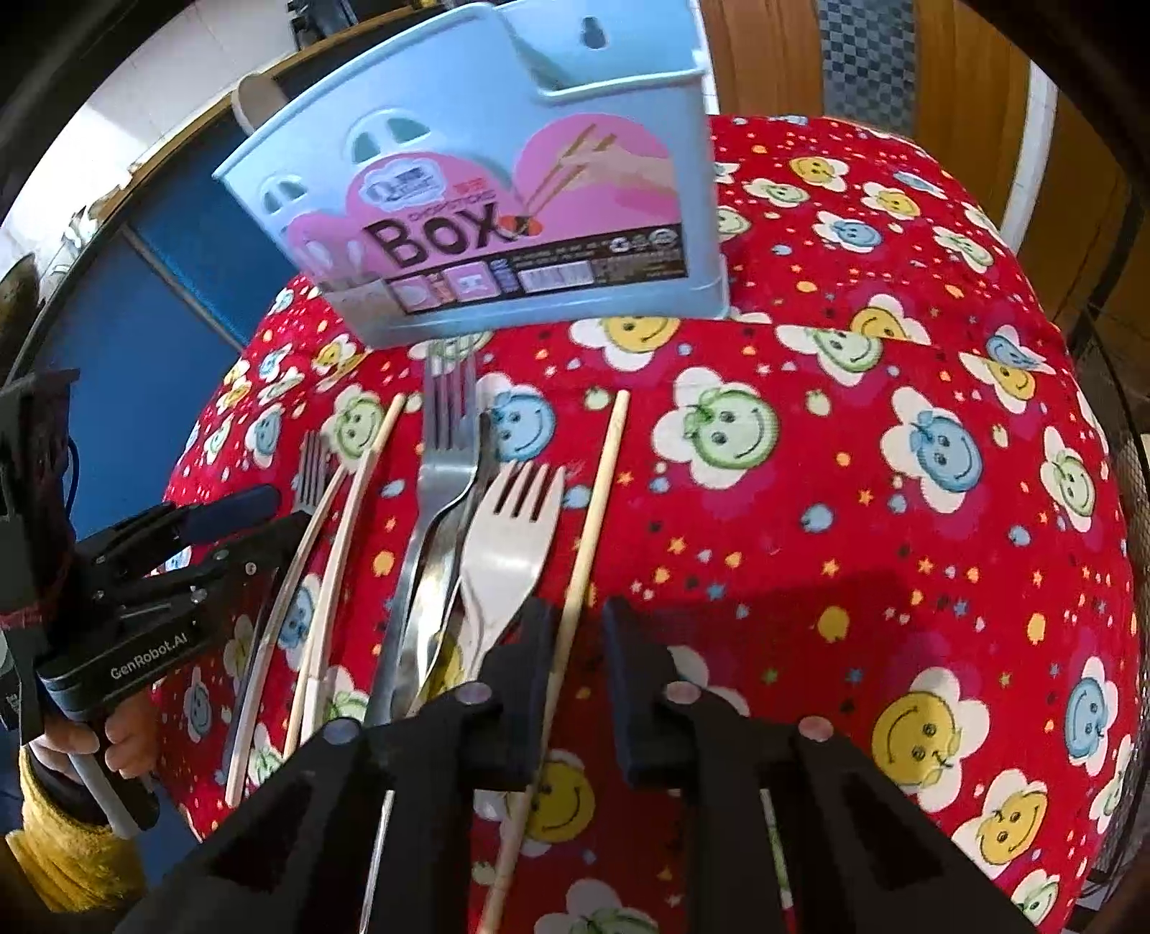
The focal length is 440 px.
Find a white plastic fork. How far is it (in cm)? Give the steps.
Pixel: (512, 526)
Endpoints: (463, 665), (536, 465)
Size in pixels = sqrt((536 - 463)**2 + (665 - 465)**2) = 213 px
Physical size ~ 6.9 cm
Depth = focal length * physical size / size in pixels = 440 * 6.9 / 213 = 14.3 cm
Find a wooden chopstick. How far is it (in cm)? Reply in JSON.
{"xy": [245, 708], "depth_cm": 13.4}
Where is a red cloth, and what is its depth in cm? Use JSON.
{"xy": [880, 533], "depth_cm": 10.3}
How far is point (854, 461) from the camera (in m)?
0.112
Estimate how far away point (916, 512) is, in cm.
10.1
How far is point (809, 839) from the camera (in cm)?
4.6
